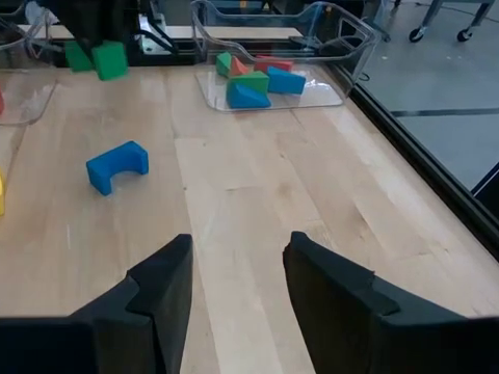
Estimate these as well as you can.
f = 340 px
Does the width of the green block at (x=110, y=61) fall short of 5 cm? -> Yes
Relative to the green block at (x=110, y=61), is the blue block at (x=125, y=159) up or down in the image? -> Down
